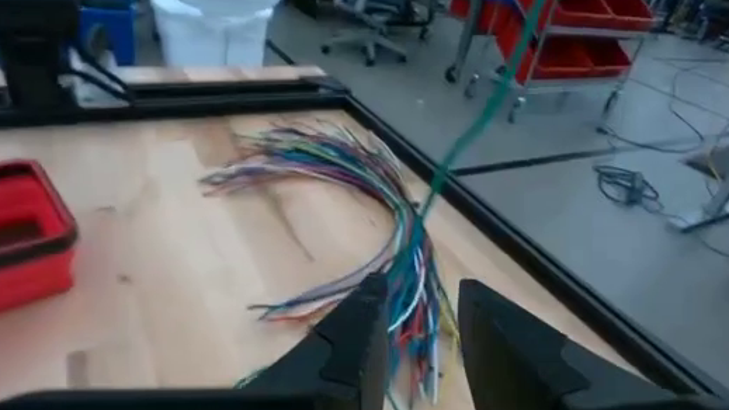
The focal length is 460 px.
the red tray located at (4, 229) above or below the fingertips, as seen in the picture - Above
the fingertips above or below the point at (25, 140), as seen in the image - Below
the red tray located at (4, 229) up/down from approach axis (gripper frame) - Down by 7.3 centimetres
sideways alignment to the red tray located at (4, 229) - Left by 29.8 centimetres
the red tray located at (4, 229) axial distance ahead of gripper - 22.0 centimetres
